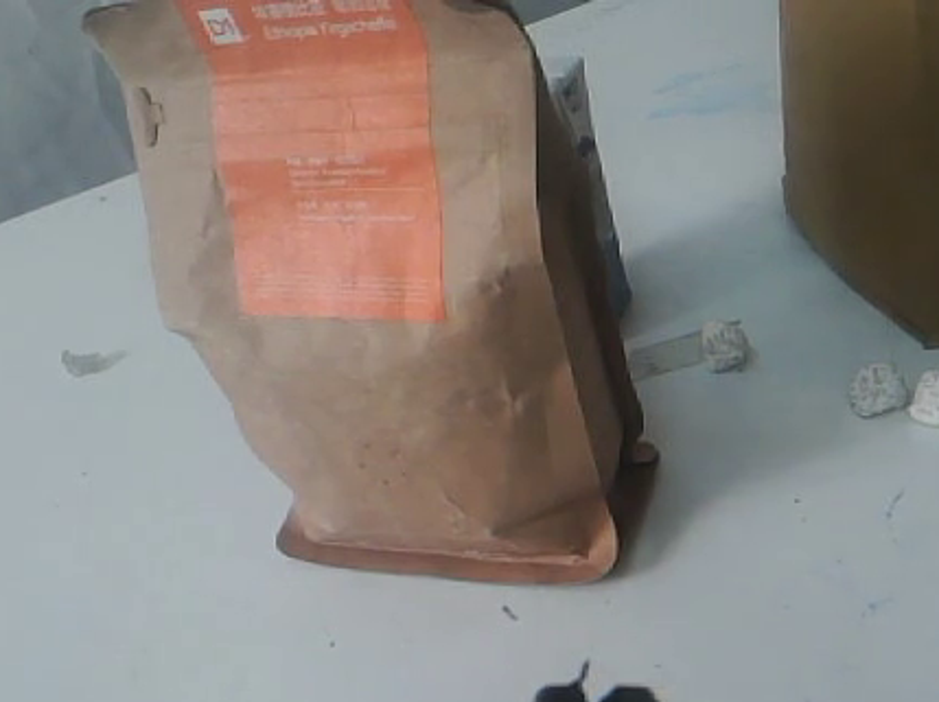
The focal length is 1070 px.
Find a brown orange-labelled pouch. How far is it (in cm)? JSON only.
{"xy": [399, 287], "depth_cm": 25.2}
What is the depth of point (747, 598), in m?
0.31
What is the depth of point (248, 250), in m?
0.25
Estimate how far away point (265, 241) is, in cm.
25.3
